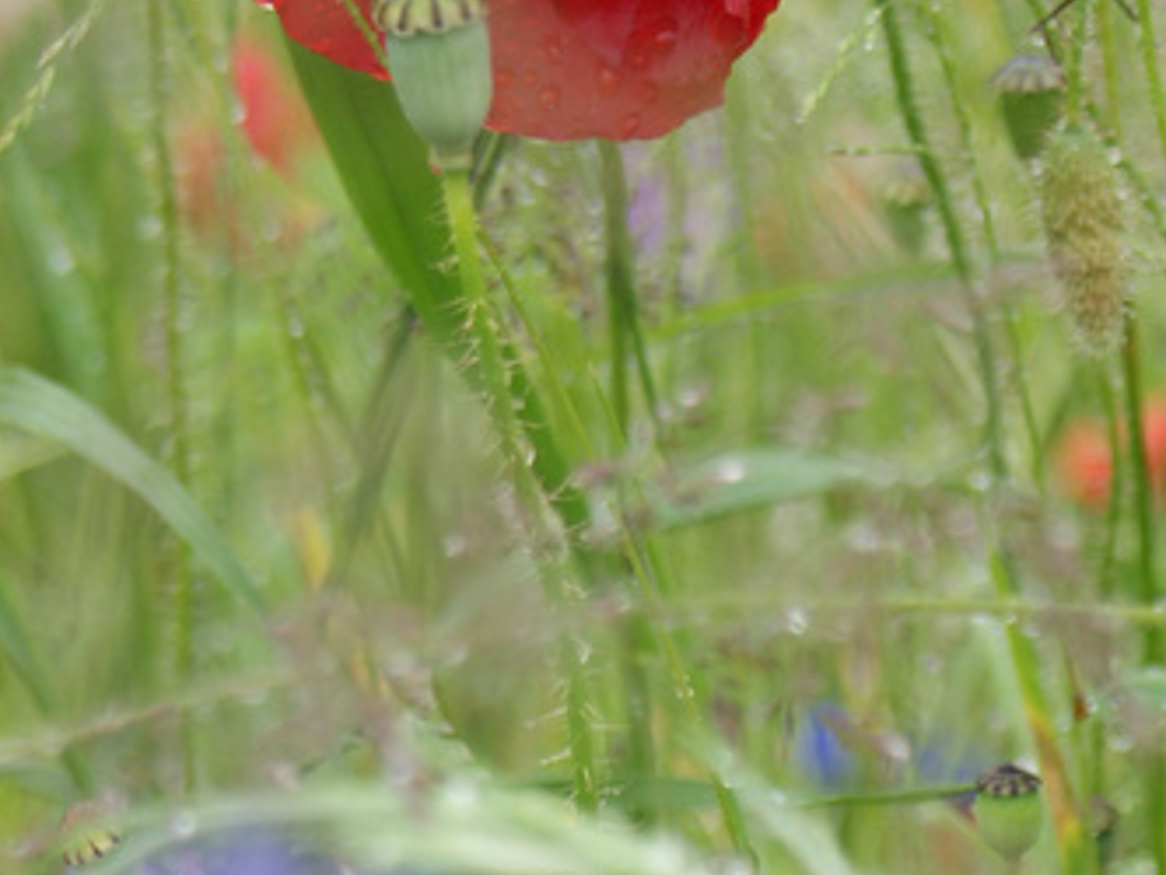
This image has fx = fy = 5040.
Measure the width of the green seed pod at column 1087, row 236 from the image. (in mm)
7 mm.
From the camera, how far is the green seed pod at column 1087, row 236?
[A] 428 mm
[B] 195 mm
A
Give an estimate of the overall length of the green seed pod at column 1087, row 236. (in mm)
19 mm.
